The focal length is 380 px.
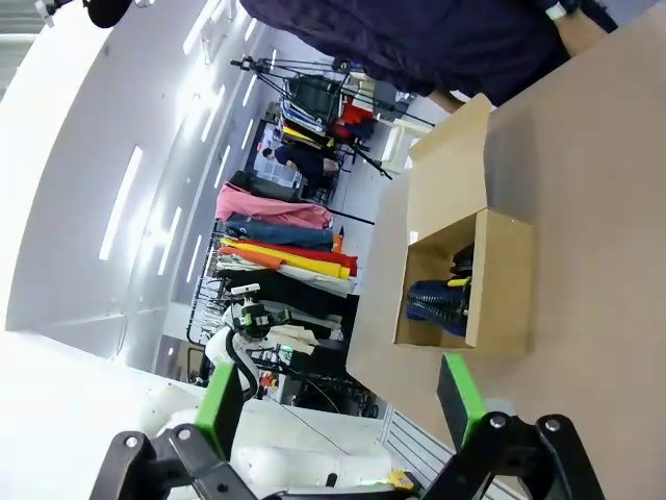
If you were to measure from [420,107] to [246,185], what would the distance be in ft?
6.884

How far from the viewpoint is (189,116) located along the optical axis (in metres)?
4.594

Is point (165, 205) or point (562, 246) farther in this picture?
point (165, 205)

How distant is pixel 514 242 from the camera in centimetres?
45.5

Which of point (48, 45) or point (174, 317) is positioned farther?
point (174, 317)

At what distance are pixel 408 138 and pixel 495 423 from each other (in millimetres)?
3041

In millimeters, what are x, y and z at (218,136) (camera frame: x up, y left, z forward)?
(1869, 1819, 5518)

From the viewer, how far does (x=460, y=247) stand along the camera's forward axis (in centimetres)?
63.0

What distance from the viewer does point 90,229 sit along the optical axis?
2652mm

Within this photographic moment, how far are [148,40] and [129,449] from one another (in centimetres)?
353.6

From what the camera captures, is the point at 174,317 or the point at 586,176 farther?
the point at 174,317

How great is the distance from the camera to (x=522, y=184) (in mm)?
513

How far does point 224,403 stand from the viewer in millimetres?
117

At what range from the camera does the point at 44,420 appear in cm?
147.3

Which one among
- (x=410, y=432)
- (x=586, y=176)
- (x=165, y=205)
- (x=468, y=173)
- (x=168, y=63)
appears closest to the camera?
(x=586, y=176)

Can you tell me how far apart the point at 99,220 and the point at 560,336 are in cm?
334.9

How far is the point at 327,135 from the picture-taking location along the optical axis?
487.7 centimetres

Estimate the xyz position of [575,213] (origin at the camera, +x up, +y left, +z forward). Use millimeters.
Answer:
(53, -296, 395)

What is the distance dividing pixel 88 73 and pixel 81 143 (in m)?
0.505

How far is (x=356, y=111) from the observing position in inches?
176.42

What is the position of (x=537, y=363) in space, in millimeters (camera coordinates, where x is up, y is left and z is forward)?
(-131, -249, 404)

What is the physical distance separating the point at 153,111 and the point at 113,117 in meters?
0.861

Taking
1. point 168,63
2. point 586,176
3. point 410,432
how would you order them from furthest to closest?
point 168,63 → point 410,432 → point 586,176
